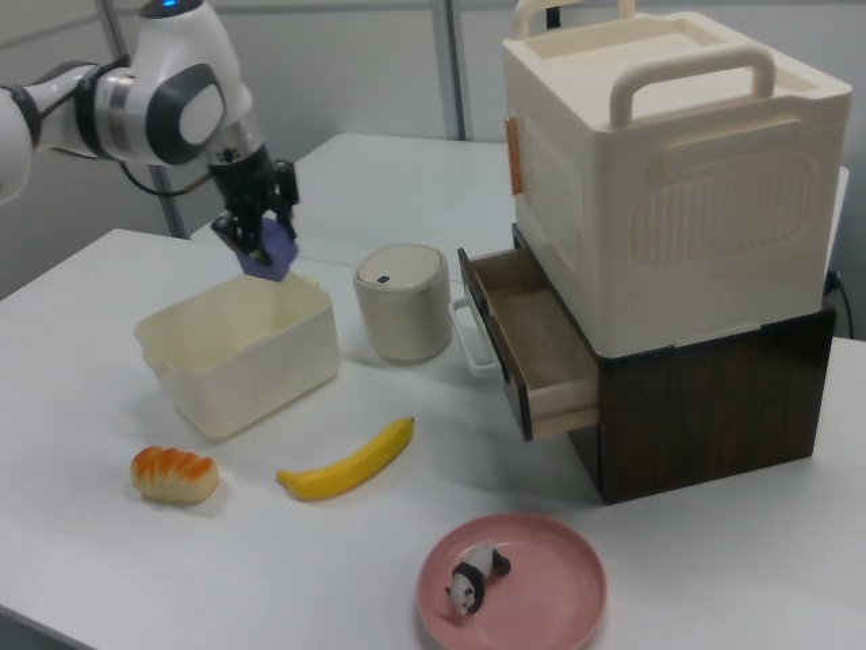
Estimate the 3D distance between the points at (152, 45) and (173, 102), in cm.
6.6
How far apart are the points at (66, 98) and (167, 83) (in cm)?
11.1
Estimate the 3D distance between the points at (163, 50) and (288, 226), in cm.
32.6
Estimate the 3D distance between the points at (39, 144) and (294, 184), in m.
0.338
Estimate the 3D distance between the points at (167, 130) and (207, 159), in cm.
13.5
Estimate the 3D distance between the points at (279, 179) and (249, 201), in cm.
6.7
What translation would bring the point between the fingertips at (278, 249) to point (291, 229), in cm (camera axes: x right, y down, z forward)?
1.9, -2.7, -0.5
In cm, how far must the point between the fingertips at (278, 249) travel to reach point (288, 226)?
3.5
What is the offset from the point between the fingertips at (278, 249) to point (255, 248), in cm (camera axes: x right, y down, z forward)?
-2.0, 0.3, -5.0
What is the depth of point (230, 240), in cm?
102.6
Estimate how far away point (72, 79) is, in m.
0.840
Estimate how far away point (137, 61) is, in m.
0.824
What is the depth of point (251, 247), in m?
1.050
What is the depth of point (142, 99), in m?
0.804
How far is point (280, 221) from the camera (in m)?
1.107
